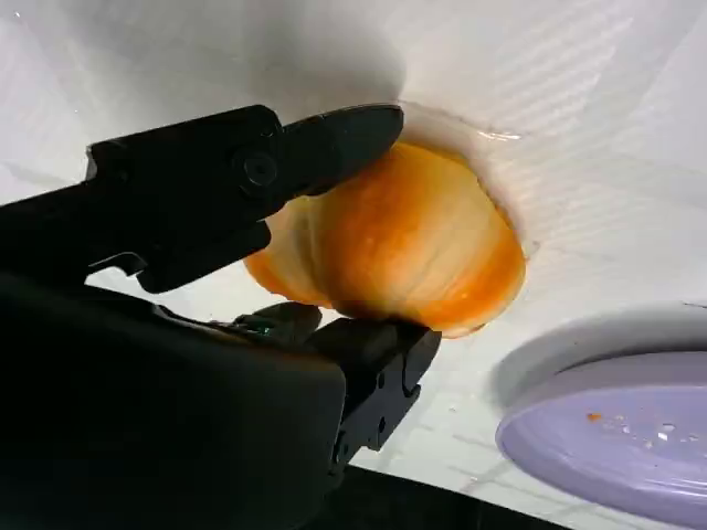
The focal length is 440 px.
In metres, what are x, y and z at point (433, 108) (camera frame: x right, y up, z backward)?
(0.024, 0.048, -0.130)

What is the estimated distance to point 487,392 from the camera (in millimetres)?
248

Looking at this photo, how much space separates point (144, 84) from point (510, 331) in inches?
7.23

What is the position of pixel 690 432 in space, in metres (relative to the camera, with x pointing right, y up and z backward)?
(0.176, -0.085, -0.224)

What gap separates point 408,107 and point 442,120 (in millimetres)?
11

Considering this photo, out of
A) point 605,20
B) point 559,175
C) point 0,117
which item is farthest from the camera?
point 0,117

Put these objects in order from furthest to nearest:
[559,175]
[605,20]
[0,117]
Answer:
1. [0,117]
2. [559,175]
3. [605,20]

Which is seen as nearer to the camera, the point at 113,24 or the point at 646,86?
the point at 646,86

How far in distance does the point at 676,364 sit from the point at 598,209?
0.075m

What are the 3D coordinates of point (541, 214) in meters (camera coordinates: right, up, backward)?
(0.064, 0.019, -0.147)

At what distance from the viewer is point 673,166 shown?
0.122 m

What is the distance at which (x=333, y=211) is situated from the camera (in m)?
0.123

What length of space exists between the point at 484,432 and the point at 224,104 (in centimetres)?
25.5

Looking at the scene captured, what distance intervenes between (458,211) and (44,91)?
0.171 metres

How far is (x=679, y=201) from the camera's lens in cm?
12.9

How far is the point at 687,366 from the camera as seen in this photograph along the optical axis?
0.160 m

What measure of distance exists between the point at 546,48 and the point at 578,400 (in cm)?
19.1

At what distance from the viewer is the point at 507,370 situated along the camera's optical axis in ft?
0.742

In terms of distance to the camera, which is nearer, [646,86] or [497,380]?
[646,86]

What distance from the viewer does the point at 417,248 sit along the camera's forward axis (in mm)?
118

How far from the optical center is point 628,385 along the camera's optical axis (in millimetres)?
169

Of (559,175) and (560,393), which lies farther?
(560,393)

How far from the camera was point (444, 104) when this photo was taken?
0.128m
